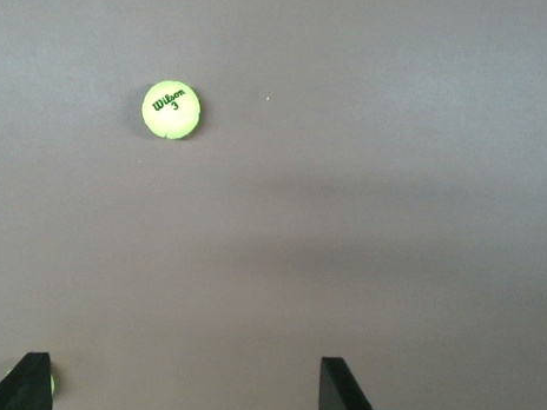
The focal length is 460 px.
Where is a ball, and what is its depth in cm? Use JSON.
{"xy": [170, 104], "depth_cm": 52.2}
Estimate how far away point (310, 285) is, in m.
0.633
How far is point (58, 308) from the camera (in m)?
0.628
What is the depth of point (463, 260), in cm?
63.3
